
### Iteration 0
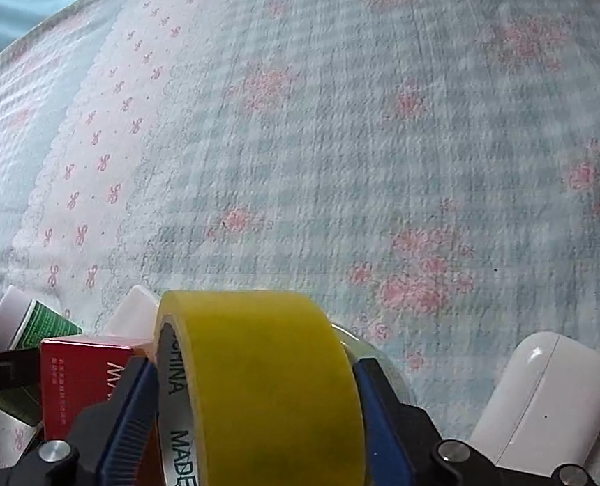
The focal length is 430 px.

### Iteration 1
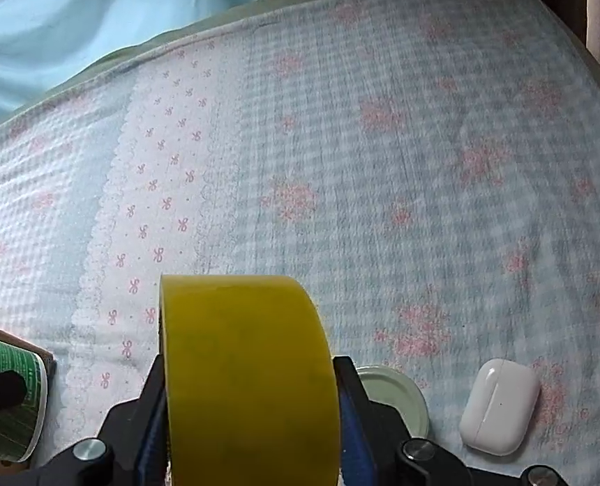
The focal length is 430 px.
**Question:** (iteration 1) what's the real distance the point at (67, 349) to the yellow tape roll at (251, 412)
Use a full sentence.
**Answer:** The point at (67, 349) and the yellow tape roll at (251, 412) are 36.6cm apart.

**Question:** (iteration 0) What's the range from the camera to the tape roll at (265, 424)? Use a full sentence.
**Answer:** The tape roll at (265, 424) appears at a camera distance of 9.3cm.

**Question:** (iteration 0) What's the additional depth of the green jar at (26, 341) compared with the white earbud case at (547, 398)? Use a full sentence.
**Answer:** Taking the white earbud case at (547, 398) as the reference, the green jar at (26, 341) is farther away by 6.2cm.

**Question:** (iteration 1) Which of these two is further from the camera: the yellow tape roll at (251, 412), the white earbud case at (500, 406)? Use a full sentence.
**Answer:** For the yellow tape roll at (251, 412) versus the white earbud case at (500, 406), the deeper object is the white earbud case.

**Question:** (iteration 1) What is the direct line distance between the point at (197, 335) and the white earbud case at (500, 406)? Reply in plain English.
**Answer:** Straight-line distance, the point at (197, 335) to the white earbud case at (500, 406): 21.2cm.

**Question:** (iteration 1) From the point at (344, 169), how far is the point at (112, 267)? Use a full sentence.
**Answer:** In the real scene, the point at (344, 169) and the point at (112, 267) are separated by 24.8cm, point to point.

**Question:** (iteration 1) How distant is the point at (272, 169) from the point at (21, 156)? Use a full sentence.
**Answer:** Measured in 3D, the distance from the point at (21, 156) to the point at (272, 169) is 49.4cm.

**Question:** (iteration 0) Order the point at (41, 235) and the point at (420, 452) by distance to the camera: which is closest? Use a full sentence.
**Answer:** The nearer to the camera, of the point at (41, 235) and the point at (420, 452), is the point at (420, 452).

